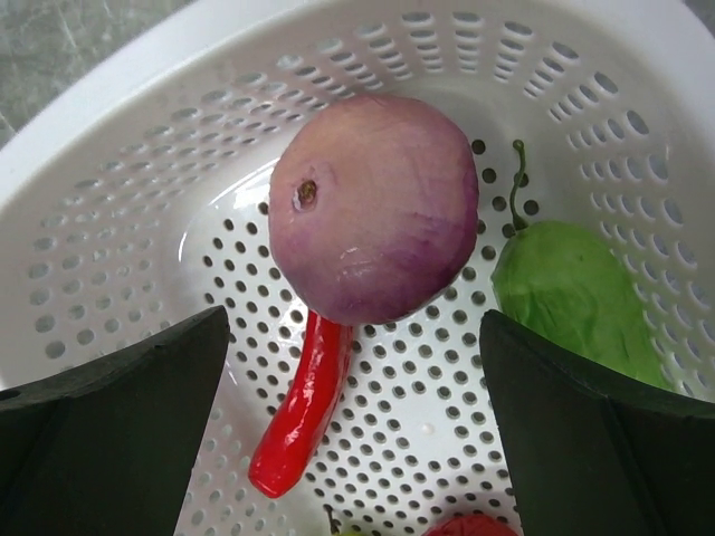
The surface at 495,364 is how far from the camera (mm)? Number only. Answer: 130
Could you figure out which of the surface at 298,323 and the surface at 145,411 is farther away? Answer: surface at 298,323
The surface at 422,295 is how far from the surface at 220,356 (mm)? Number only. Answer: 70
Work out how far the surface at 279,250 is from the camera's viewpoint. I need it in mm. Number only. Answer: 141
